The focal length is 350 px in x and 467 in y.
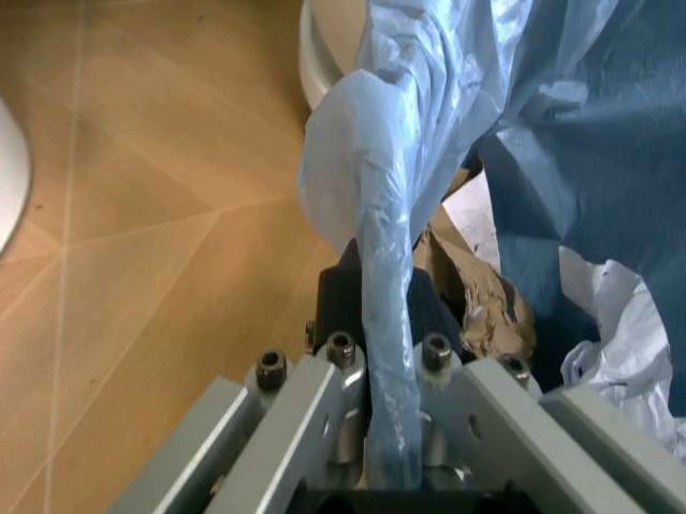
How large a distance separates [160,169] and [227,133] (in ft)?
0.350

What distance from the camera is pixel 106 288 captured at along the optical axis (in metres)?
0.432

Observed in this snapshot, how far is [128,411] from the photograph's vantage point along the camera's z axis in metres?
0.382

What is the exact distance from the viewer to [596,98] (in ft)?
0.561

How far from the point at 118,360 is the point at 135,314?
0.044 metres

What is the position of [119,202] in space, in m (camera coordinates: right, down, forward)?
(-0.313, -0.057, 0.480)

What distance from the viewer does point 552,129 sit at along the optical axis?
0.595 feet

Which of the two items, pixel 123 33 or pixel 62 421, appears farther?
pixel 123 33

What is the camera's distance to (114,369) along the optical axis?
15.61 inches

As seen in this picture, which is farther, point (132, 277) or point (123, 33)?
point (123, 33)

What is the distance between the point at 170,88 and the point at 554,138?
1.901 feet

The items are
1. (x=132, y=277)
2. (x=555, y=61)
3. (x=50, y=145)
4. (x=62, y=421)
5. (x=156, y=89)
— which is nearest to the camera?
(x=555, y=61)

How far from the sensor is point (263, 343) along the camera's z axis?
1.408 ft

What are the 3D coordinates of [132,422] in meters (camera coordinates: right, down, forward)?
(-0.233, 0.137, 0.379)

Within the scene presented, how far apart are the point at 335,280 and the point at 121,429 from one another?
374 millimetres

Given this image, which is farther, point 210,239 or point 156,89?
point 156,89

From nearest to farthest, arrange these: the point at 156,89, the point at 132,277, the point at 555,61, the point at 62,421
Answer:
the point at 555,61, the point at 62,421, the point at 132,277, the point at 156,89

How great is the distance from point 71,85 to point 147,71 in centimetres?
11.5

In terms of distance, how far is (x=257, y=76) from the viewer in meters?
0.604

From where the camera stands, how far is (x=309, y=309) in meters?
0.455

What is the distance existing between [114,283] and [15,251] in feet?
0.442

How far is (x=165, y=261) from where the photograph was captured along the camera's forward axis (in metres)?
0.454

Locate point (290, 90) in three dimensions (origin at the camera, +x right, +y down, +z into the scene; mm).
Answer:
(-91, -216, 600)
